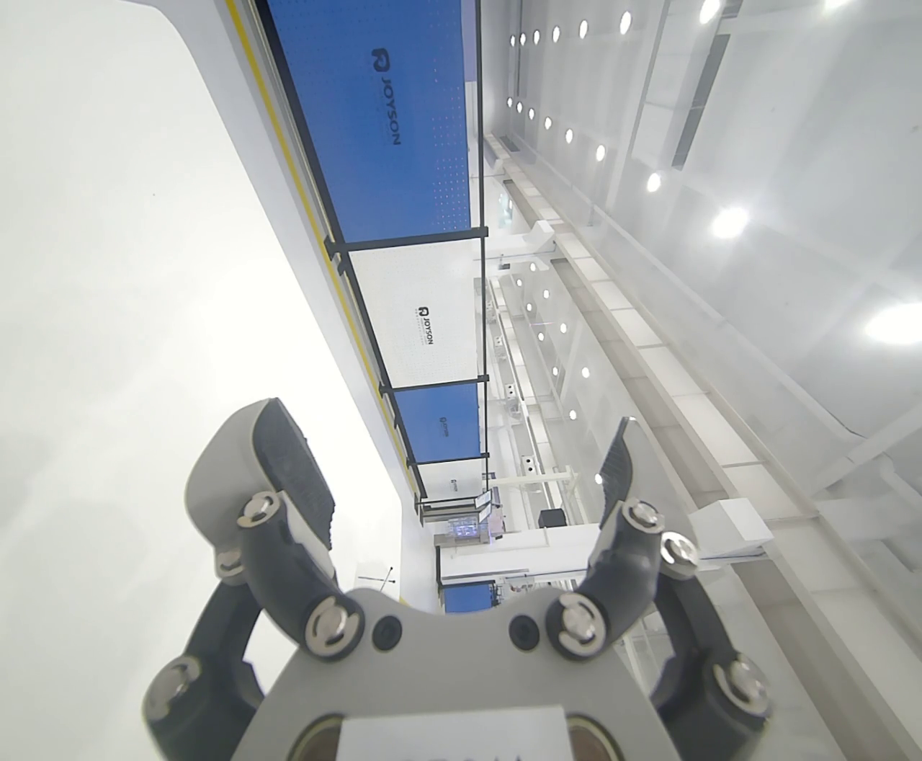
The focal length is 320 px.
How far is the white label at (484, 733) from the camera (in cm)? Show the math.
True span ~ 3.4 cm
Endpoints: (341, 733), (567, 733)
Span in pixels = 567 - 341 = 226 px
Distance = focal length * true span / span in pixels = 320 * 3.4 / 226 = 4.8 cm
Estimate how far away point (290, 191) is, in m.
1.502
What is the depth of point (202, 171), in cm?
26.7
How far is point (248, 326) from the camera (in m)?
0.314
